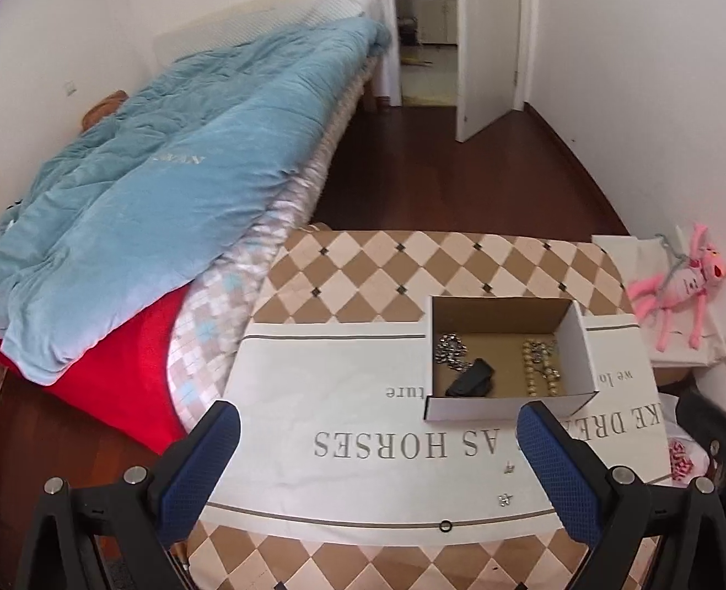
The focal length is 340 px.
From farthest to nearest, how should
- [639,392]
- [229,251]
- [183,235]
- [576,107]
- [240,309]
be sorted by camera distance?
[576,107], [229,251], [240,309], [183,235], [639,392]

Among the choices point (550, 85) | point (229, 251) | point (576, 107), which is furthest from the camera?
point (550, 85)

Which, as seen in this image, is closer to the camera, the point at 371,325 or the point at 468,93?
the point at 371,325

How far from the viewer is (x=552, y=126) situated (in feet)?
5.169

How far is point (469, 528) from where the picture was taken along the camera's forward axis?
0.265 m

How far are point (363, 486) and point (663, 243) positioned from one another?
1.077m

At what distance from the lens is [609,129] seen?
1.003 meters

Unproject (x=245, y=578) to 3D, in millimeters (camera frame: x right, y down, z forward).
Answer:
(-128, 294, 245)

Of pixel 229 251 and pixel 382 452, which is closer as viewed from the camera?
pixel 382 452

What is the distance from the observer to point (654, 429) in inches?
11.05

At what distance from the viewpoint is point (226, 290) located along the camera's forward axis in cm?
46.9

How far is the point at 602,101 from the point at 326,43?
118.3 cm

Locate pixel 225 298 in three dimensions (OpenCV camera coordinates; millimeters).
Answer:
(-200, 4, 463)

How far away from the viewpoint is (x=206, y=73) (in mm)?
1365

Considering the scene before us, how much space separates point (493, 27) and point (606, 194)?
1.040 meters

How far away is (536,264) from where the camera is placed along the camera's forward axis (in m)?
0.470

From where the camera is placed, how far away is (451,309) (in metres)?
0.376

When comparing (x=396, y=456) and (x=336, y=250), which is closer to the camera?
(x=396, y=456)

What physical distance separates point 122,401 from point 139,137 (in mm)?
773

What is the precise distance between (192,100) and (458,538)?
1.404 m

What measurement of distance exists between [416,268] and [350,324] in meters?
0.131

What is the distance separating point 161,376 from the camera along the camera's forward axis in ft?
1.242

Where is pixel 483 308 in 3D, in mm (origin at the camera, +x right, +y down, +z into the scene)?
(137, 15, 368)
